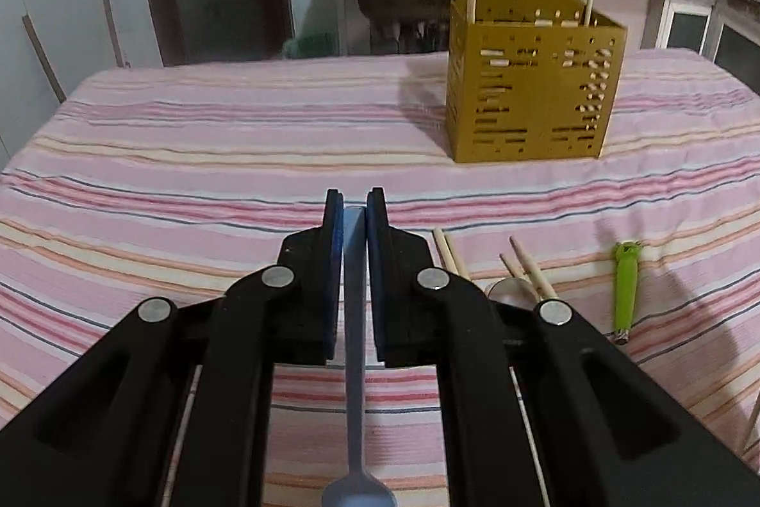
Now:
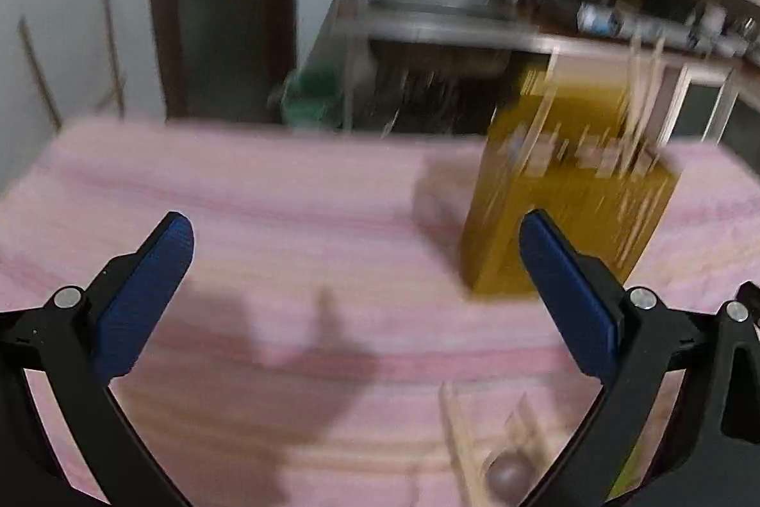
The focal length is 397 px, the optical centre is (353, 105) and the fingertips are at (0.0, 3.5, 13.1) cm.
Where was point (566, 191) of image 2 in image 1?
[518, 39]
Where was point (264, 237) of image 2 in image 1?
[268, 132]
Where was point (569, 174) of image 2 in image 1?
[517, 24]
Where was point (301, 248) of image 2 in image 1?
[300, 137]
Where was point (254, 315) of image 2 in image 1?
[263, 188]
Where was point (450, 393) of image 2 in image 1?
[441, 237]
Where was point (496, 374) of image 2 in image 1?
[485, 219]
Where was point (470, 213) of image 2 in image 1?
[447, 90]
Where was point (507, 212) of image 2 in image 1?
[469, 64]
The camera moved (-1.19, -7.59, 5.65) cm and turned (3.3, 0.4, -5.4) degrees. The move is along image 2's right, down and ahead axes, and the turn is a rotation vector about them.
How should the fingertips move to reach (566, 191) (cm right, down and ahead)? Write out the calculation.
In image 1: (518, 39)
Lens distortion: too large to triangulate
Depth by eye ≈ 22.7 cm
Right of the camera ≈ 13.9 cm
Down from the camera ≈ 5.6 cm
Offset = (right, down, depth) - fingertips = (13.9, 5.6, 22.7) - (0.0, 3.5, 13.1) = (13.9, 2.1, 9.6) cm
Between the fingers? no
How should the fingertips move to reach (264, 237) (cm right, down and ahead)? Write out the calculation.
In image 1: (268, 132)
Lens distortion: too large to triangulate
Depth by eye ≈ 32.8 cm
Right of the camera ≈ -7.8 cm
Down from the camera ≈ 11.6 cm
Offset = (right, down, depth) - fingertips = (-7.8, 11.6, 32.8) - (0.0, 3.5, 13.1) = (-7.8, 8.1, 19.7) cm
Between the fingers? no
